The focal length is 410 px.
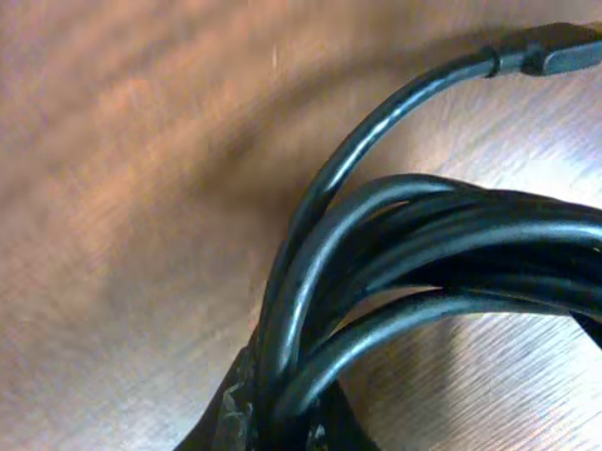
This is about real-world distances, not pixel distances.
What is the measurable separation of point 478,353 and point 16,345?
0.474 feet

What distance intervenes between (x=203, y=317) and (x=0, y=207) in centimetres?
7.0

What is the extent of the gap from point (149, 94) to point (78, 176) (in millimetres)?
32

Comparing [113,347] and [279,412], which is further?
[113,347]

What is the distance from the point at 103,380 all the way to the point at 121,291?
0.098ft

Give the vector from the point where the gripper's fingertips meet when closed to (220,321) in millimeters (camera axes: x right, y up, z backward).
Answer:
(-21, 4, -30)

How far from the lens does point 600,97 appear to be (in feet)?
0.393

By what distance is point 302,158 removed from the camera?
0.393ft

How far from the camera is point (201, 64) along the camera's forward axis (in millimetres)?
116

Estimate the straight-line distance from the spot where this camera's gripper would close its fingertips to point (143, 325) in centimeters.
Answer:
5.4

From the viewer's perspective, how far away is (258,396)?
0.071 m

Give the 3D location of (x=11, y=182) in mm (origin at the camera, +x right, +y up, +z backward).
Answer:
(-87, 13, -119)

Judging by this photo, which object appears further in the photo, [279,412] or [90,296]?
[90,296]

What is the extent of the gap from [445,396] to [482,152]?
7.6 centimetres

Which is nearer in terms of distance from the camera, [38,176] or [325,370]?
[325,370]

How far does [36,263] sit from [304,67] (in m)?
0.100

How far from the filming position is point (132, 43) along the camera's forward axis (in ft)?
0.378

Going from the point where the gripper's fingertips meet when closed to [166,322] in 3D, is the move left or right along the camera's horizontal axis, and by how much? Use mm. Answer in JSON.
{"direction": "left", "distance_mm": 38}

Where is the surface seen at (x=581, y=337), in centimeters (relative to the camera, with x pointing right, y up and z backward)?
(8.7, -3.5, -12.8)

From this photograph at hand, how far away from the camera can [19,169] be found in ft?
0.388

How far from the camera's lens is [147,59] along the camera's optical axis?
0.380 ft

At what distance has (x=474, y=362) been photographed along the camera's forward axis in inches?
5.04

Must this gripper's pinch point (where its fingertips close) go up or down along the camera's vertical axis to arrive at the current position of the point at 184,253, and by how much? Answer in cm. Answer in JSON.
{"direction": "up", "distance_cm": 2.5}

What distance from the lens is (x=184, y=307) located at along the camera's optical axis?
0.406ft

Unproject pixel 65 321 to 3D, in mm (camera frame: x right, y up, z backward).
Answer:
(-73, -30, -124)
